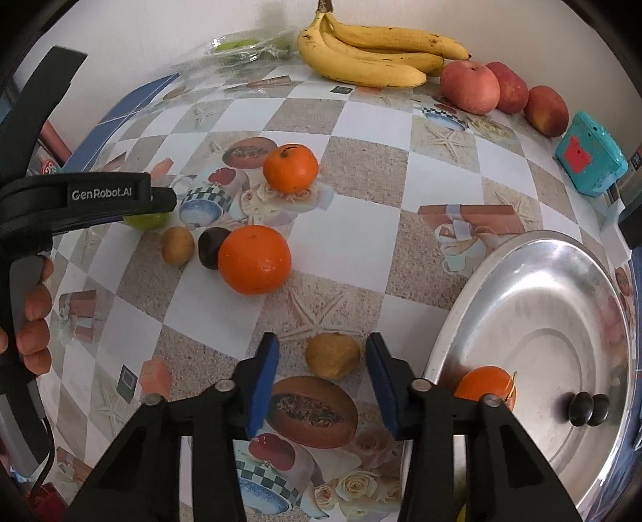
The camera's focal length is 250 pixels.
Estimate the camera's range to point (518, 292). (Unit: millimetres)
124 millimetres
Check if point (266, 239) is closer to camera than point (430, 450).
No
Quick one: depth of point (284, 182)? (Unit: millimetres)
149 millimetres
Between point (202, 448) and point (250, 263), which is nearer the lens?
Point (202, 448)
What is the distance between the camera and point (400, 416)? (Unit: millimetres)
67 millimetres
